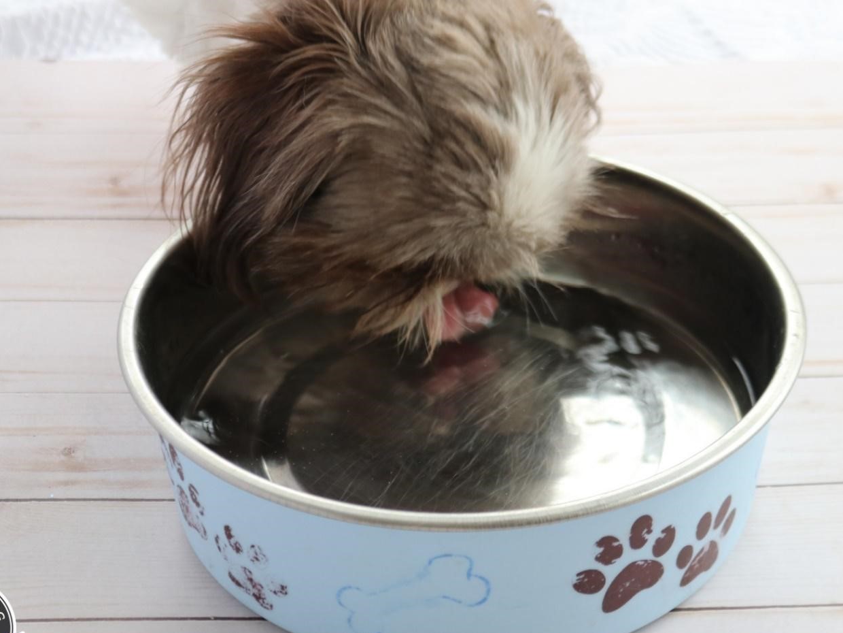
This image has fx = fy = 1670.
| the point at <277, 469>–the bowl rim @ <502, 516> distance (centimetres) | 12.4 |
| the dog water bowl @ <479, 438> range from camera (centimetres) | 55.9 |
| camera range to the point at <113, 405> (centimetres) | 59.8 |
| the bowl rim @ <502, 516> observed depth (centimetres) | 44.5 |
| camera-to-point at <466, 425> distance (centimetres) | 56.7 |
